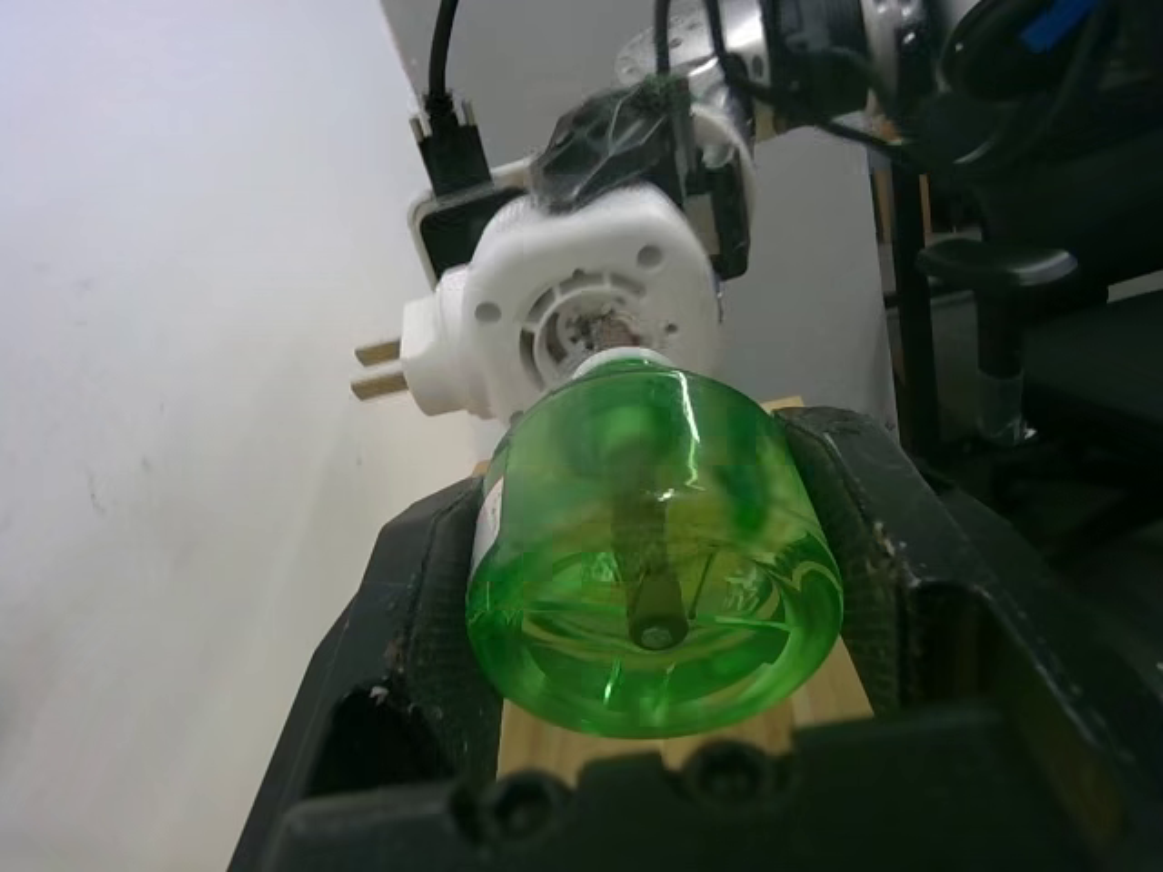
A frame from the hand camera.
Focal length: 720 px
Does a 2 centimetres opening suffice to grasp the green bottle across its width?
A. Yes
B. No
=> B. No
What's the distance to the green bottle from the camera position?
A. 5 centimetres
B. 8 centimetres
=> B. 8 centimetres
